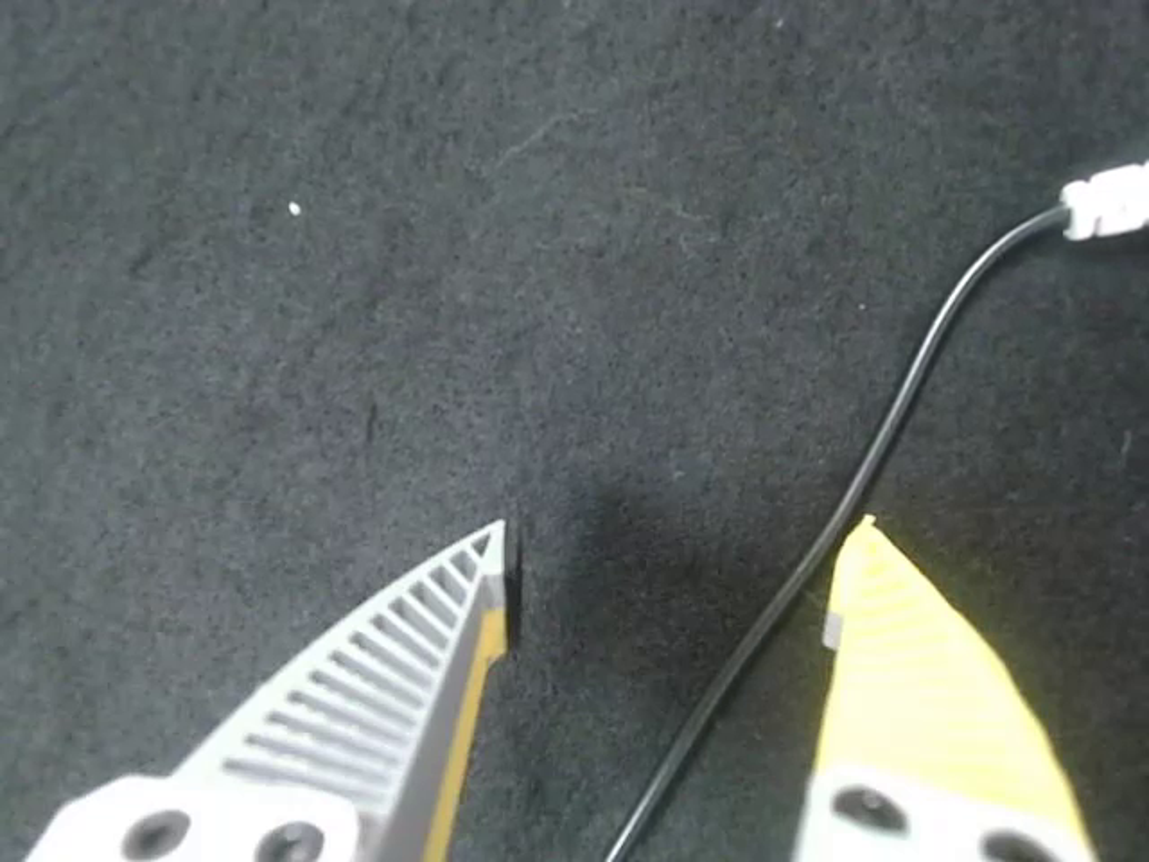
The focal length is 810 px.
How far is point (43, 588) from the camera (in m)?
0.153
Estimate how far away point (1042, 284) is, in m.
0.133
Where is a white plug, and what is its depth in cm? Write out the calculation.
Location: (1113, 200)
Edges: (1100, 171), (1113, 236)
Apparent size = sqrt((1113 - 1100)^2 + (236 - 171)^2) = 66 px
Physical size: about 1.1 cm
Depth = focal length * physical size / apparent size = 810 * 1.1 / 66 = 13.5 cm
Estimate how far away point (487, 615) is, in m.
0.110
